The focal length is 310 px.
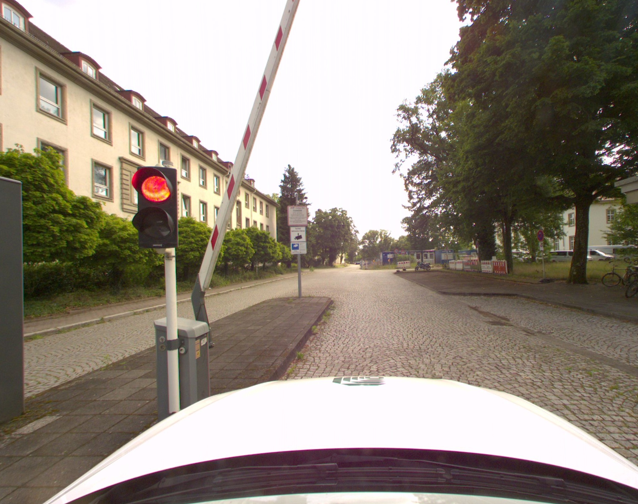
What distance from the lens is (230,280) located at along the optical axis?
2595 centimetres

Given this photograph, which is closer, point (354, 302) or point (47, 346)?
point (47, 346)

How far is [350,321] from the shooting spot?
8.06 m

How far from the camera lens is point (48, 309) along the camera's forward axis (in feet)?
38.5

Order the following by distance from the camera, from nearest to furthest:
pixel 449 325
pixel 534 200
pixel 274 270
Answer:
pixel 449 325 < pixel 534 200 < pixel 274 270

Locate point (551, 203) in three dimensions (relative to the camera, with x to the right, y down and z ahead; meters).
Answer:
(11.49, -2.38, 14.22)

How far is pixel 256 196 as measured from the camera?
47.6m

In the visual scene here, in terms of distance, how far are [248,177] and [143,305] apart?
42.7ft

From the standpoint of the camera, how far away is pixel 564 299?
9.60 meters

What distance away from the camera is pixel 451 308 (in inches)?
400

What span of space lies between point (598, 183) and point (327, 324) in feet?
48.2

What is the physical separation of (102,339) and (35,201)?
5508 mm

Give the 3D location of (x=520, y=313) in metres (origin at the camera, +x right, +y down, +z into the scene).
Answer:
(6.06, 1.82, 8.67)

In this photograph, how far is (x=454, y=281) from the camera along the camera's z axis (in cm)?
2080

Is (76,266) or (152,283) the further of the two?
(152,283)

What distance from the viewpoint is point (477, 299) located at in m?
12.1

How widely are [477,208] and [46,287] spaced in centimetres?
2774

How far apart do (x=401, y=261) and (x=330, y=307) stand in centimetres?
4084

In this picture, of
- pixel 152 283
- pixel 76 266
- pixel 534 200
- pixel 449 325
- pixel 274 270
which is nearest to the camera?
pixel 449 325

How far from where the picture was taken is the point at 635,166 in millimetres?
11869

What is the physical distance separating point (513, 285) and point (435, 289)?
3.93 metres

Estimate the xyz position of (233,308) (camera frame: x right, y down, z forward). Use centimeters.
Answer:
(-293, 199, 1142)

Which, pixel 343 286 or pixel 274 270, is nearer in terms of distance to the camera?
pixel 343 286
